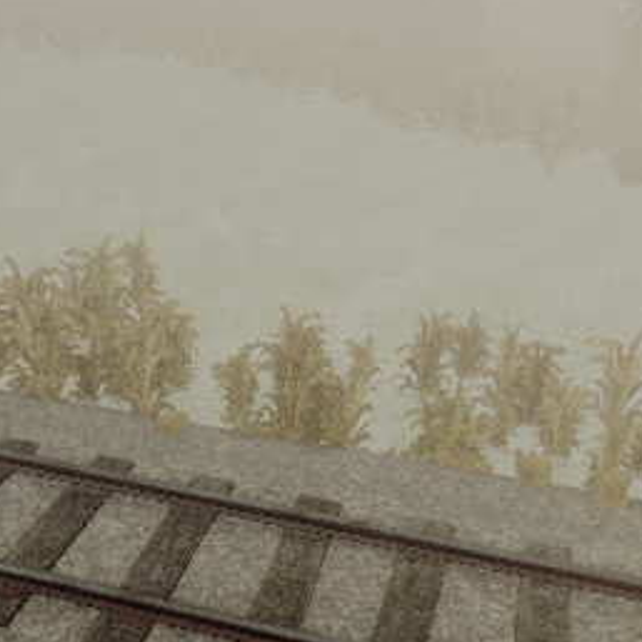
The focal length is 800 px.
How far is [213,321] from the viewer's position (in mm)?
14924

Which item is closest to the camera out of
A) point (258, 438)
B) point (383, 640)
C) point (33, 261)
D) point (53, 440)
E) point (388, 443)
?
point (383, 640)

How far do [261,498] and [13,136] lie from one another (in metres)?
21.0

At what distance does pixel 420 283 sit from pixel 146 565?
10253mm

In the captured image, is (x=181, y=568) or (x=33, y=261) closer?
(x=181, y=568)

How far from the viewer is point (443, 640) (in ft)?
22.8

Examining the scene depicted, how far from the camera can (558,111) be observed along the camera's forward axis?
78.4 ft

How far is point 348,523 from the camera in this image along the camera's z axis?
7.98m

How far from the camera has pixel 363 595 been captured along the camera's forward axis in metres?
7.41

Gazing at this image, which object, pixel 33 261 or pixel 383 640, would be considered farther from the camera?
pixel 33 261

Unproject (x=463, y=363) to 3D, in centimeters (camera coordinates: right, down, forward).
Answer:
(226, 71, 1254)

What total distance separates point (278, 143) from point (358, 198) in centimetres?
615

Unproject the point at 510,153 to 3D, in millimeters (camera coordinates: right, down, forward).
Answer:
(5967, -5130, 25364)

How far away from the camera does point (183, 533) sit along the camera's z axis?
8.03 m

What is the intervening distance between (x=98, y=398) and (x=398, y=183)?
12545 millimetres

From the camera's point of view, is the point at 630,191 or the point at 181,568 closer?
the point at 181,568

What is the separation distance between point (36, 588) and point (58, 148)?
19.9 meters

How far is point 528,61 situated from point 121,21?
1838 centimetres

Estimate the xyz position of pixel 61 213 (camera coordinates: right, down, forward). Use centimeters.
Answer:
(-630, -254, 1994)

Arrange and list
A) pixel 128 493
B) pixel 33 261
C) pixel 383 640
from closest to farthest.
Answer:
pixel 383 640, pixel 128 493, pixel 33 261

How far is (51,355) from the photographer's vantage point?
11162mm

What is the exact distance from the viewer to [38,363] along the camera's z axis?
11.2 meters
